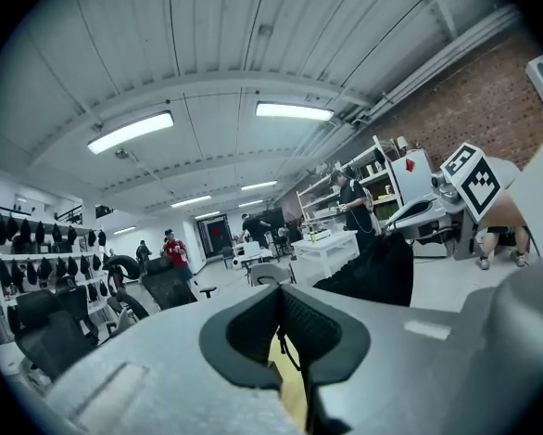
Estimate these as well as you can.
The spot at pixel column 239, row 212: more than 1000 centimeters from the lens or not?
no
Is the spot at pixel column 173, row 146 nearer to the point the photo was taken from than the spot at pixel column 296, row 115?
no
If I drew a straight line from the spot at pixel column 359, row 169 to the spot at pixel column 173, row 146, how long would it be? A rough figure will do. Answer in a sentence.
Measured point to point, the spot at pixel column 359, row 169 and the spot at pixel column 173, row 146 are 377 centimeters apart.
